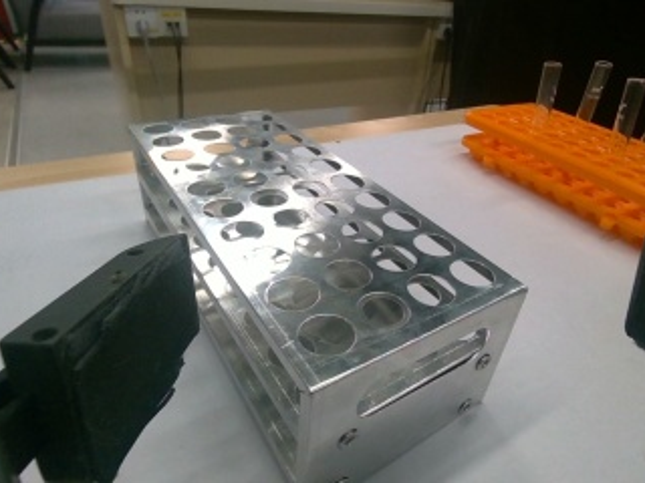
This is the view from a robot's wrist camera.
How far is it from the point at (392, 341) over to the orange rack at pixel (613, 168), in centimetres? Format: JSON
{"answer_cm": 32}
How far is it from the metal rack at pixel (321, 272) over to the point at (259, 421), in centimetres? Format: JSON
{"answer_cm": 7}
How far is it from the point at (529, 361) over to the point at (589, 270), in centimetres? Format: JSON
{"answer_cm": 12}
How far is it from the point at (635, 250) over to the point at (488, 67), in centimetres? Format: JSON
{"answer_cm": 130}
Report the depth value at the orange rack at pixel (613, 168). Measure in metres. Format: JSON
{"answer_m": 0.35}
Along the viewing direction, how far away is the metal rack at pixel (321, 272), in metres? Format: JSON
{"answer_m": 0.17}
